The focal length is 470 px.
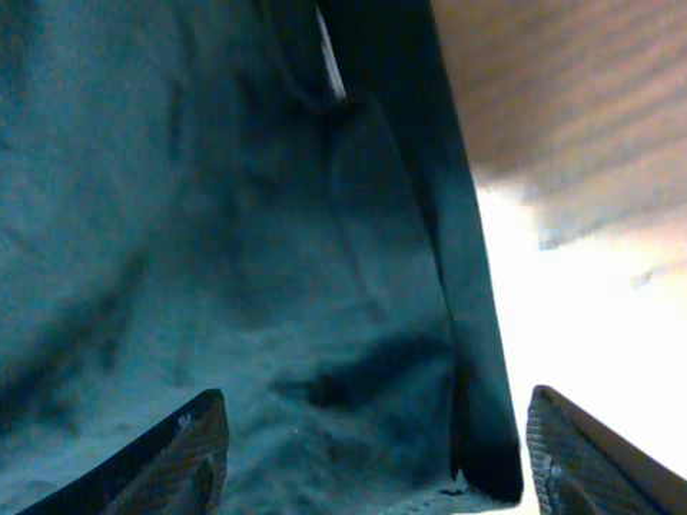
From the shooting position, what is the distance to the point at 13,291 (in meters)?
0.16

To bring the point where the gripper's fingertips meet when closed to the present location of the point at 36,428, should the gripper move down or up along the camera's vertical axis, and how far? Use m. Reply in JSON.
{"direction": "down", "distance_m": 0.031}

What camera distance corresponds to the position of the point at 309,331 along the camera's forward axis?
0.14m

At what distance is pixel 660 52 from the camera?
9.6cm

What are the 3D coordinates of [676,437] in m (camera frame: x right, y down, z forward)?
(0.103, 0.055, 0.135)

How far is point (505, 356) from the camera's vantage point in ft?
0.45

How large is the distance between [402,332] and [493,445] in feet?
0.16

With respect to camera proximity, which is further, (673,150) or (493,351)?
(493,351)

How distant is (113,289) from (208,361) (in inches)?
1.50

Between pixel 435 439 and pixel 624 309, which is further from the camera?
pixel 435 439

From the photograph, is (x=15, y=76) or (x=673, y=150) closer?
(x=673, y=150)

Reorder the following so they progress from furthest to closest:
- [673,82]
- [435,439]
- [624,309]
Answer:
[435,439], [624,309], [673,82]

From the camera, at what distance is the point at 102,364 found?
0.17 meters

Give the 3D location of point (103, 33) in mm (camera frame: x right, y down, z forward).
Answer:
(-59, -56, 118)

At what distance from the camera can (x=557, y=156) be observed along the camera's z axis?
0.360ft

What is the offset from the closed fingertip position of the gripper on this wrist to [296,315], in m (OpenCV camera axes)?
(-0.020, -0.017, 0.047)

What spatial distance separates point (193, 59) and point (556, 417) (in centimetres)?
11.4

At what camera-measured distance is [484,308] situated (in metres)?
0.13

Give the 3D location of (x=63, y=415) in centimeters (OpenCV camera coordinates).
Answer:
(-10.5, 5.9, 18.0)

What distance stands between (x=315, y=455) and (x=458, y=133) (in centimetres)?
11.8

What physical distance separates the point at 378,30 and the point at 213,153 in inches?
2.12

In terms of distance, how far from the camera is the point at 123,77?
0.12m

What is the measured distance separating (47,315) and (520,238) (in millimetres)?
156

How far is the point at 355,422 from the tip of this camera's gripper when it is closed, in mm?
62

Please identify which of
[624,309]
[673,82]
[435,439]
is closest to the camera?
[673,82]

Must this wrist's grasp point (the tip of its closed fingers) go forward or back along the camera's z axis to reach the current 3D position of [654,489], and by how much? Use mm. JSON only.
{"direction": "back", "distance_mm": 40}

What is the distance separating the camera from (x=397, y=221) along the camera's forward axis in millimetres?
123
